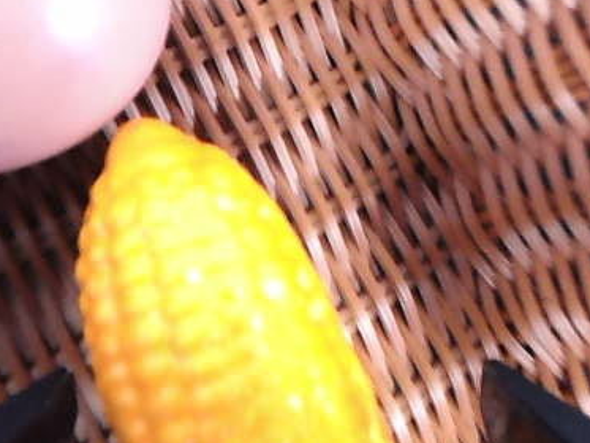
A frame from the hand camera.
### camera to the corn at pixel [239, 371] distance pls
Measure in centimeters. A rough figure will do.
11 cm.

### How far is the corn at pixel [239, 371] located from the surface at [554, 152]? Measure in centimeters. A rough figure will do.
7 cm.

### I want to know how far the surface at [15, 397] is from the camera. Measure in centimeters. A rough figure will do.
11 cm.

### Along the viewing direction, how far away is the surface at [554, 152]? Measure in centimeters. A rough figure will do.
13 cm.

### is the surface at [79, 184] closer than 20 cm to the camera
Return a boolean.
True

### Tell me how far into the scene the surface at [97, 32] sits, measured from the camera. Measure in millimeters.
113 mm.

